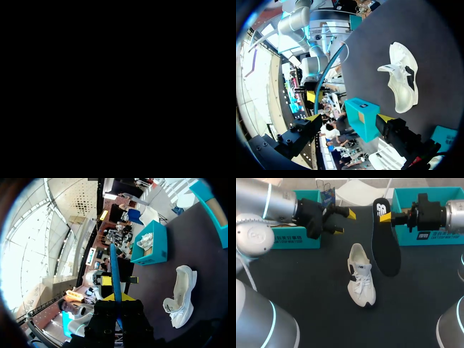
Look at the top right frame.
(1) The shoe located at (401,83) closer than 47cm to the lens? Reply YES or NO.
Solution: YES
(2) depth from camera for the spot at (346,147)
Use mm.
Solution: About 3407mm
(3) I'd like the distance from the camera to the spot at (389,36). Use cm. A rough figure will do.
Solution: About 28cm
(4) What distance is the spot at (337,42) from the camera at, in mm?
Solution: About 3074mm
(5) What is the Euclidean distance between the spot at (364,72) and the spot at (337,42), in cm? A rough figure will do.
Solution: About 327cm
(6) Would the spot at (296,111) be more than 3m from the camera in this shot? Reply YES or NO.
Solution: YES
